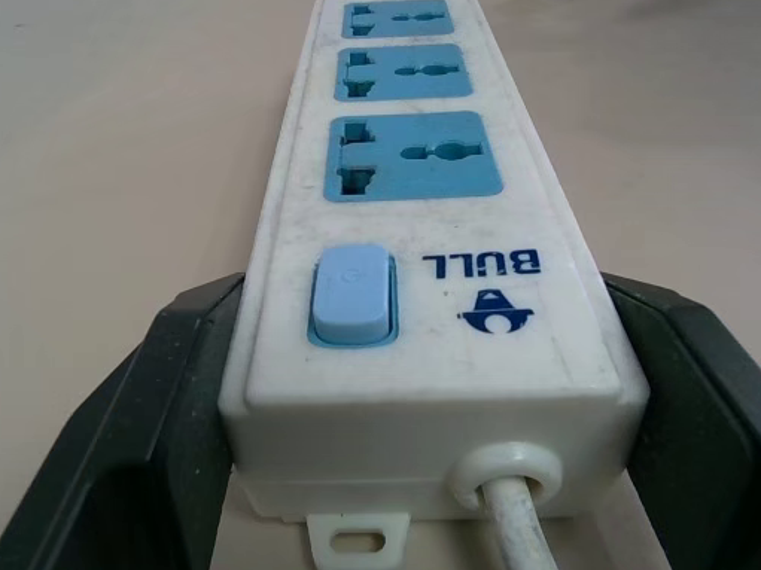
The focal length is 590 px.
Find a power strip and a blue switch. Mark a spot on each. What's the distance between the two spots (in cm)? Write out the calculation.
Power strip: at (429, 348), depth ≈ 7.9 cm
Blue switch: at (353, 289), depth ≈ 8.4 cm
Gap across the image ≈ 1.3 cm
Depth gap = 8.4 − 7.9 = 0.5 cm
Distance = √(gap across the image² + depth gap²) = √(1.3² + 0.5²) = 1.4 cm
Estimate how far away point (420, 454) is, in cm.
8.1
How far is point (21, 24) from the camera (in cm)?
30.6
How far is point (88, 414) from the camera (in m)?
0.064
